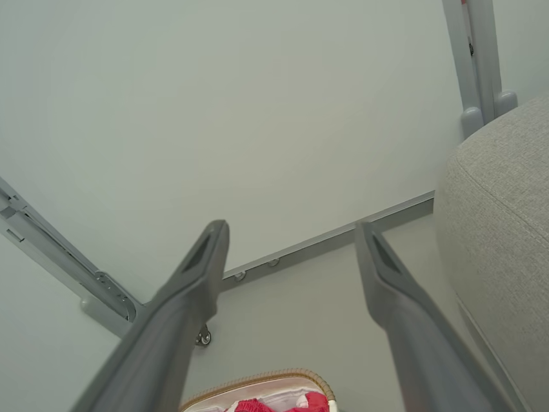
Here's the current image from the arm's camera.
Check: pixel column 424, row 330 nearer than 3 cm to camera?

no

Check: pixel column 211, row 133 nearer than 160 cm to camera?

yes

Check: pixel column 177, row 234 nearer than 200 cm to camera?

yes

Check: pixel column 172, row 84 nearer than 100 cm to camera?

yes

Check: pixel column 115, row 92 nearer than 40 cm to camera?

no

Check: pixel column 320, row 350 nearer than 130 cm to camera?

yes

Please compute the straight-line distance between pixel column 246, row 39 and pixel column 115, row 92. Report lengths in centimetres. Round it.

Straight line: 27 cm.

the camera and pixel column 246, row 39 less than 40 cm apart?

no

